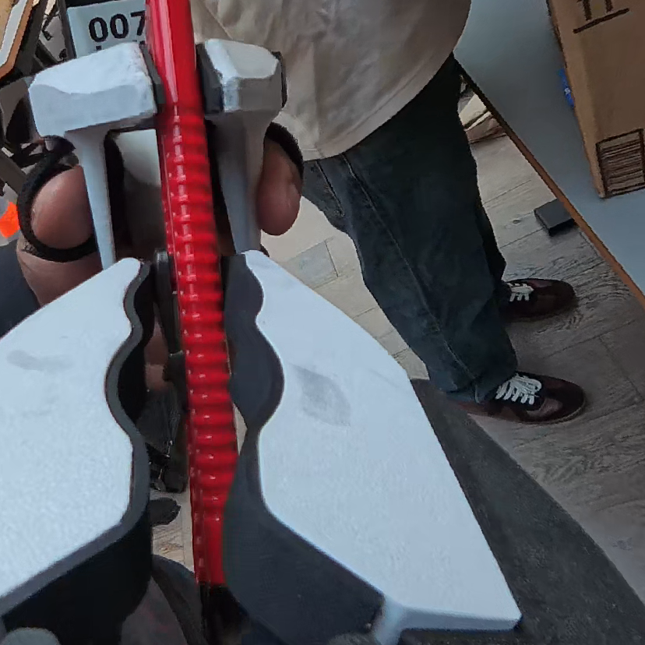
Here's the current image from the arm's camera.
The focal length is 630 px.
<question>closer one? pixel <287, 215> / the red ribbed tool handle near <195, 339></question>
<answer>The red ribbed tool handle near <195, 339></answer>
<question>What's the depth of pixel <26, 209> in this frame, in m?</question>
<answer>~0.168 meters</answer>
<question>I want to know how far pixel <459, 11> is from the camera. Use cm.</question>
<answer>~82.8 centimeters</answer>
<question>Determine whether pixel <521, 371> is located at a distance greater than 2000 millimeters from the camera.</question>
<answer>Nope</answer>
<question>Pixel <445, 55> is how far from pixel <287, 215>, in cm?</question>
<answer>~74.7 centimeters</answer>
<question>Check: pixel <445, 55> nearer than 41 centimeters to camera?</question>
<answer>Nope</answer>
